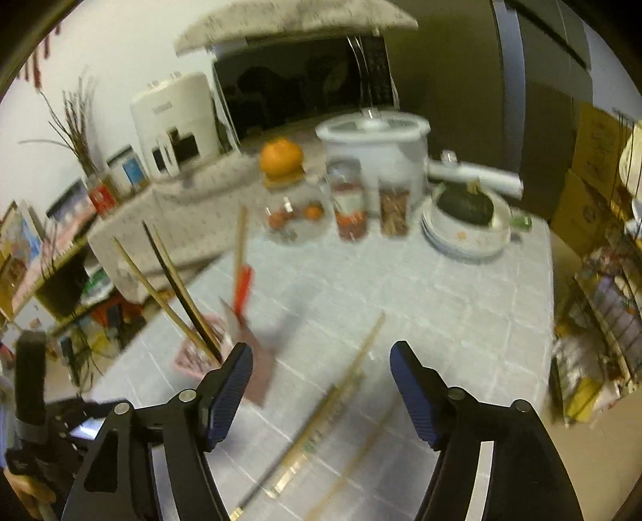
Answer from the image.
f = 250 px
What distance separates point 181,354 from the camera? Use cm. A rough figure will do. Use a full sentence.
From where the picture was taken, point 181,354 is about 23 centimetres away.

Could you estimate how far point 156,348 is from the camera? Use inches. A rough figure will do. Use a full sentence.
The z-distance from the camera to point 156,348 is 14 inches.

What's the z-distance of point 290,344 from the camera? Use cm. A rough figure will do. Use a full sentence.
The z-distance from the camera to point 290,344 is 33 centimetres.

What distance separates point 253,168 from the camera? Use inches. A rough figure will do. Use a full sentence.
The distance between the lens and point 253,168 is 24 inches.

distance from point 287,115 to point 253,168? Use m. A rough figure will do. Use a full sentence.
The direct distance between point 287,115 and point 253,168 works out to 0.17 metres.

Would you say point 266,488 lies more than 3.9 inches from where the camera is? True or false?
True.

